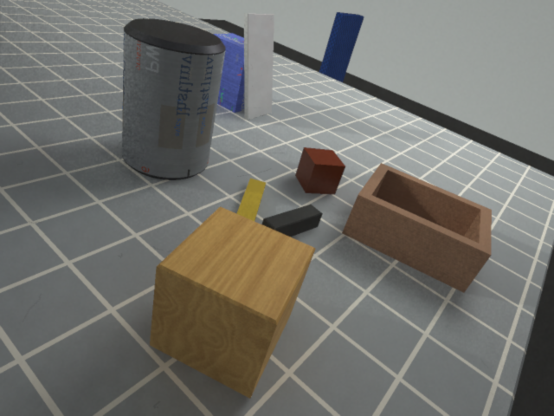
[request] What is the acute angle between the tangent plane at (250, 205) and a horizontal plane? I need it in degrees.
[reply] 0
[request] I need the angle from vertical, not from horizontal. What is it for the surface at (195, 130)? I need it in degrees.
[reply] 0
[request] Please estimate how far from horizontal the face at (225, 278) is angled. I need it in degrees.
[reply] 0
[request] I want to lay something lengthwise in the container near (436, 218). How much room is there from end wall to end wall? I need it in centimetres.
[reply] 8.4
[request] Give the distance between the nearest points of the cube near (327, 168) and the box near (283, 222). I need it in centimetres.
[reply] 4.0
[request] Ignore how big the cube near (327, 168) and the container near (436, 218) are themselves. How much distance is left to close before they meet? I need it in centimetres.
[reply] 2.6
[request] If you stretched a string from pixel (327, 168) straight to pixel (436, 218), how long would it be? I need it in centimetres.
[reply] 10.8
